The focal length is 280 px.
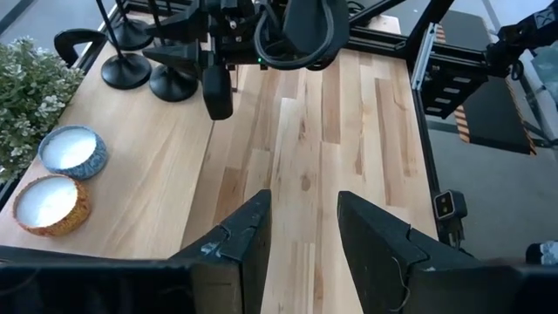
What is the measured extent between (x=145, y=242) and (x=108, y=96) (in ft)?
0.719

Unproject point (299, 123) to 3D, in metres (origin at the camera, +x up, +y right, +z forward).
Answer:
(0.075, 0.039, 0.599)

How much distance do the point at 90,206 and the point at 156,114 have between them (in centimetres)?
14.5

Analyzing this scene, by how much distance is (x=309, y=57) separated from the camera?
10.18 inches

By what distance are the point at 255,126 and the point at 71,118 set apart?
0.309 metres

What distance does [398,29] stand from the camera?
0.776 meters

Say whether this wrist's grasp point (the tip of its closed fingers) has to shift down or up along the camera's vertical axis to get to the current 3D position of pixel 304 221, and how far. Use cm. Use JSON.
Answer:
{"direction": "down", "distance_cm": 9.0}

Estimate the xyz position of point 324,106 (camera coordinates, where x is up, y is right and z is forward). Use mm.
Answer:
(116, 97, 629)

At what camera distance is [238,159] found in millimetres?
539

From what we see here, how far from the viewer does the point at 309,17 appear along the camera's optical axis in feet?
0.829

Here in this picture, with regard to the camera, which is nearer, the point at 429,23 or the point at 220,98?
the point at 220,98

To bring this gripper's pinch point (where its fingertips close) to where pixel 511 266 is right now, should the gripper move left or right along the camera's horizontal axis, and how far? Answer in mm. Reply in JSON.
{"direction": "right", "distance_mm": 20}

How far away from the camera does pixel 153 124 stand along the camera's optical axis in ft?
1.255

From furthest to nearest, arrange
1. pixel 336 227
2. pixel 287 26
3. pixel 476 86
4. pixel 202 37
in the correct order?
pixel 476 86
pixel 336 227
pixel 202 37
pixel 287 26

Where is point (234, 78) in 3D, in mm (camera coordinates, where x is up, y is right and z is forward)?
(179, -104, 632)

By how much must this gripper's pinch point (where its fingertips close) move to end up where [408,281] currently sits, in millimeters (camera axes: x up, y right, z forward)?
(-7, 17, -51)

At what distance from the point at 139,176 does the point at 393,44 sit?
0.686m

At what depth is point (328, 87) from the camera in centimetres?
65.9

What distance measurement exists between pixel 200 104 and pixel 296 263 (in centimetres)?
29.2

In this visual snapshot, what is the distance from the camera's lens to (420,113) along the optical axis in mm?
654

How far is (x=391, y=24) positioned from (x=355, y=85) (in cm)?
25.9

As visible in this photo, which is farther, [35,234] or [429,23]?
[429,23]

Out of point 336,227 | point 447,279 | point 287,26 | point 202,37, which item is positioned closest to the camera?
point 447,279

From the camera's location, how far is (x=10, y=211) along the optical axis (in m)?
0.303

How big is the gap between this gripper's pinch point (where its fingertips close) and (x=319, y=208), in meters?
0.413

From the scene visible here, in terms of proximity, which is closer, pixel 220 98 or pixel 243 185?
pixel 220 98

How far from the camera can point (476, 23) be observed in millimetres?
902
